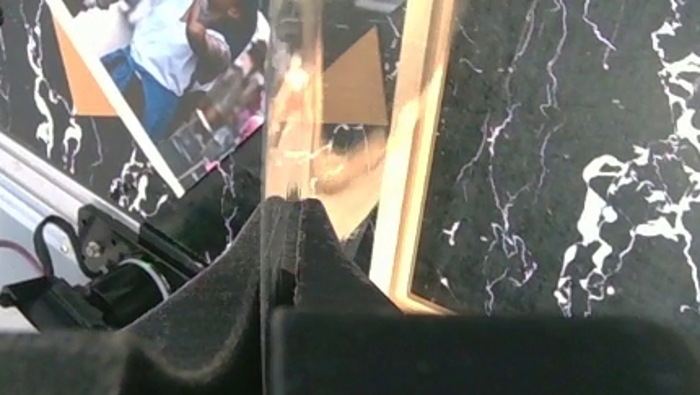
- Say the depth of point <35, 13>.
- 22.4 inches
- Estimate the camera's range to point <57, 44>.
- 22.4 inches
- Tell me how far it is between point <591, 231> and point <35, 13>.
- 18.4 inches
